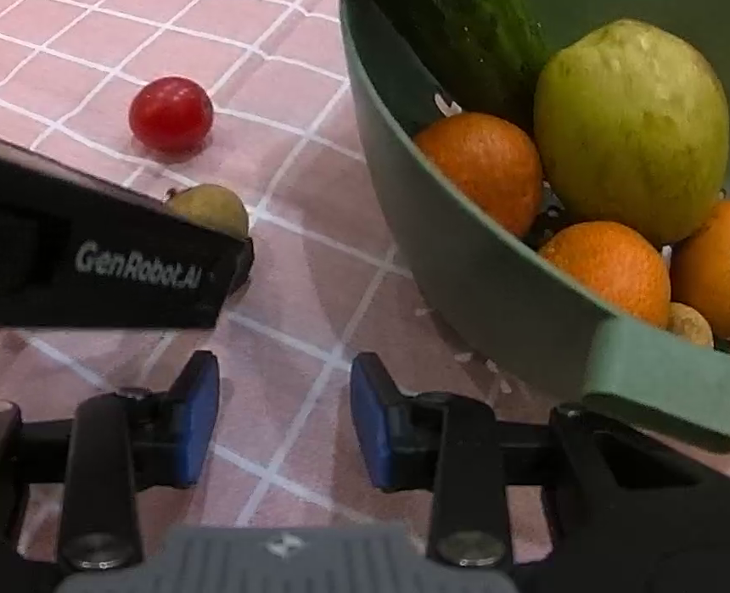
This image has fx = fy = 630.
Q1. Is pixel (199,388) nearer the camera than pixel (96,78), or is it the reverse?
A1. Pixel (199,388).

Q2. checking depth order, pixel (262,356) or pixel (378,412) nearer the camera?
A2. Pixel (378,412).

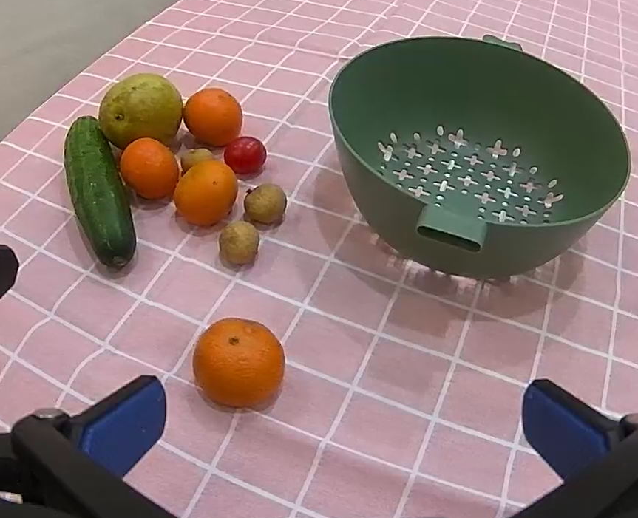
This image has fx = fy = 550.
Q3. checking depth order, pixel (121,171) or pixel (50,361) nearer the camera?
A3. Pixel (50,361).

